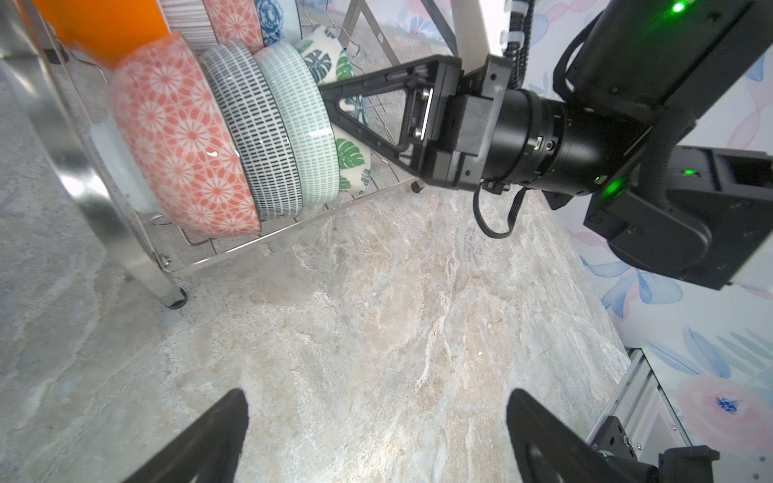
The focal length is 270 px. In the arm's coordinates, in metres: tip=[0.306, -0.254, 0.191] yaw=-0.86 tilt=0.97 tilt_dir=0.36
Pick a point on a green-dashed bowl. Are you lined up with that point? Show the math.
Green-dashed bowl: pixel (301, 138)
Spot straight below the gripper: (286, 388)
Error right in the image ≈ -0.033 m, after correcting for the viewing angle (in raw pixels, the point is right of the landing spot)
Error up in the image ≈ 0.132 m
Image right, in the arm's axes = (cos(yaw), sin(yaw)) = (cos(-0.86), sin(-0.86)) = (0.652, -0.758)
Image up, in the arm's axes = (-sin(yaw), cos(yaw)) = (0.758, 0.652)
Move = error right × image right + error up × image up = -0.033 × (0.652, -0.758) + 0.132 × (0.758, 0.652) = (0.079, 0.111) m
Target = tip + move = (0.306, -0.254) + (0.079, 0.111) = (0.385, -0.143) m
Length of the move = √(0.079² + 0.111²) = 0.136 m
Lined up (within 0.02 m)? 0.136 ≥ 0.02, so no
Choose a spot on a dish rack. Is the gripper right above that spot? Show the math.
Dish rack: pixel (75, 154)
Spot straight below the gripper: (286, 388)
Error right in the image ≈ -0.116 m
Error up in the image ≈ 0.084 m
Image right, in the arm's axes = (cos(yaw), sin(yaw)) = (cos(-0.86), sin(-0.86)) = (0.652, -0.758)
Image up, in the arm's axes = (-sin(yaw), cos(yaw)) = (0.758, 0.652)
Move = error right × image right + error up × image up = -0.116 × (0.652, -0.758) + 0.084 × (0.758, 0.652) = (-0.012, 0.143) m
Target = tip + move = (0.306, -0.254) + (-0.012, 0.143) = (0.294, -0.111) m
Length of the move = √((-0.012)² + 0.143²) = 0.144 m
Lined up (within 0.02 m)? 0.144 ≥ 0.02, so no
